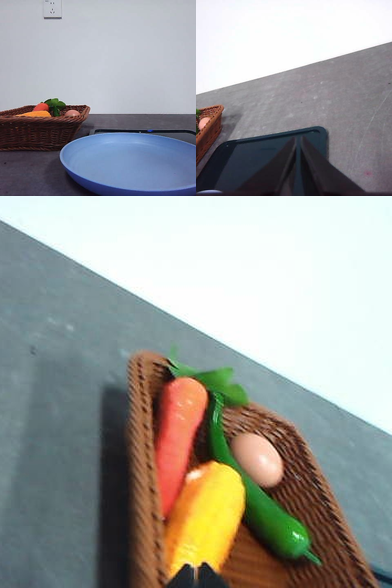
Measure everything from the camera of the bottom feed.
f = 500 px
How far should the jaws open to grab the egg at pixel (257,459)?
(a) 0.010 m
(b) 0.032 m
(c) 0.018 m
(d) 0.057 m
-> (d)
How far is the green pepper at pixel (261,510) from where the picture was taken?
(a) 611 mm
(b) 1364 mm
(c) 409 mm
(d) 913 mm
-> (c)
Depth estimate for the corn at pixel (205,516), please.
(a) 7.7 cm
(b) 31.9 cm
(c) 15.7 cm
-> (b)
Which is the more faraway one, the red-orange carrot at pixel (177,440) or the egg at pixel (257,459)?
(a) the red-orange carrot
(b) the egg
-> (b)
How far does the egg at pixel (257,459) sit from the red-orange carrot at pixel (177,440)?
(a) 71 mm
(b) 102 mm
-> (b)
